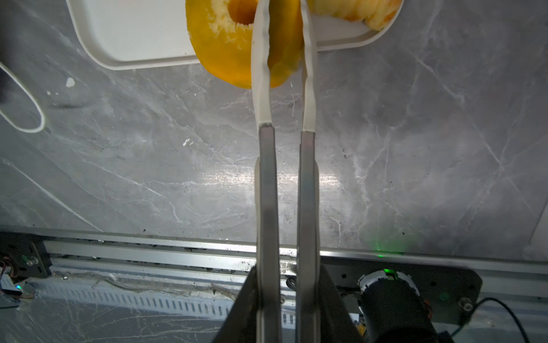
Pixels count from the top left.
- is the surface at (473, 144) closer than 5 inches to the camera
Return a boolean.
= false
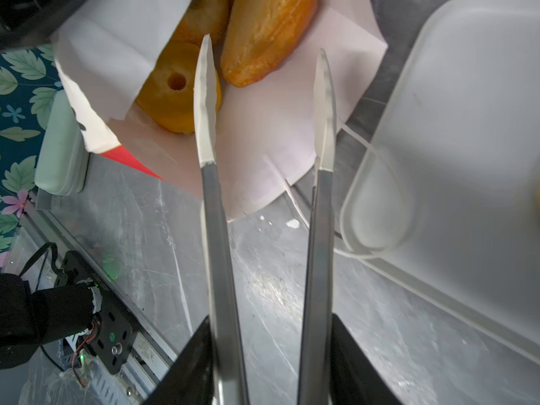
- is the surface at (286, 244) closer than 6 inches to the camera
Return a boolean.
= false
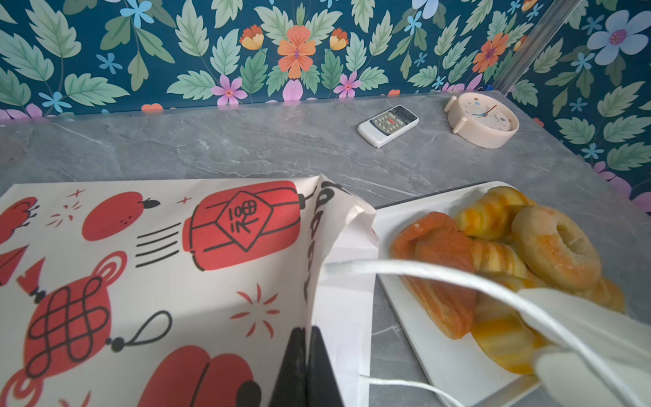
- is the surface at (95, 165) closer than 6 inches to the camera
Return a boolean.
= false
